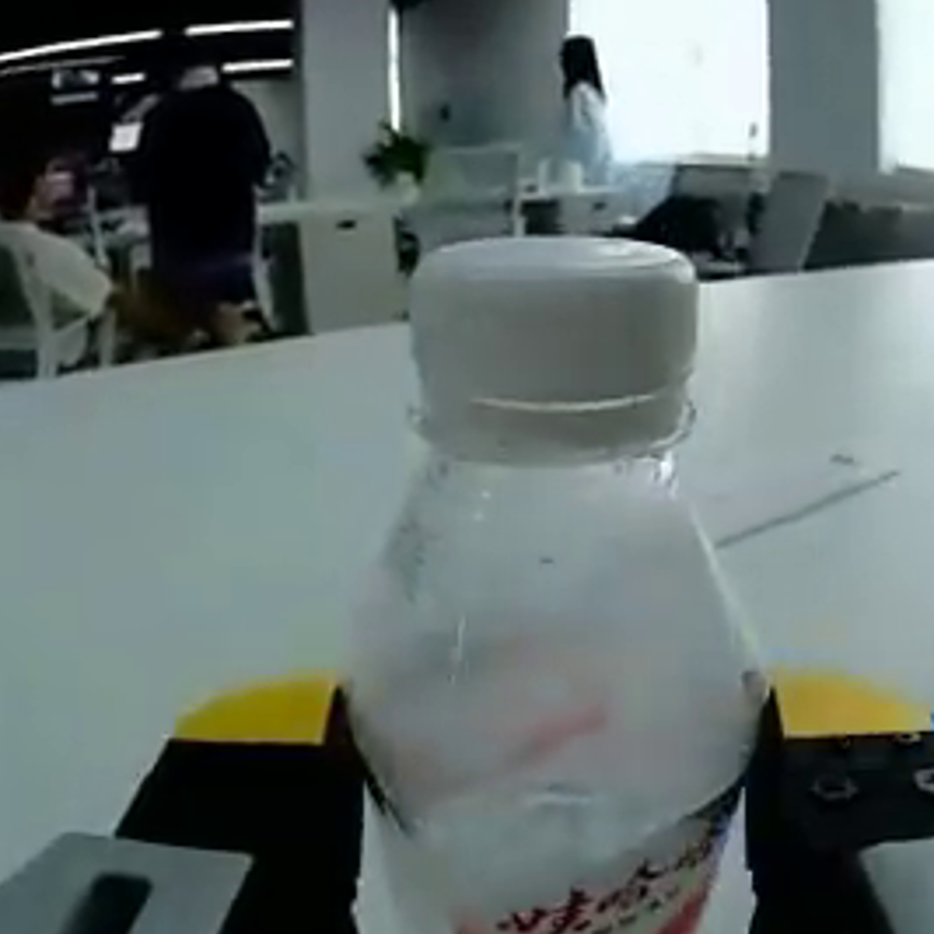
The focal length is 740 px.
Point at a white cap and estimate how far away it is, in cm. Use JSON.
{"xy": [550, 341], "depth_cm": 7.2}
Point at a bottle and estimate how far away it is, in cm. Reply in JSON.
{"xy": [550, 687], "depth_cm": 7.6}
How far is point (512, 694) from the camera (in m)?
0.077
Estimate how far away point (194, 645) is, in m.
0.307
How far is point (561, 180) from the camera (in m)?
3.570
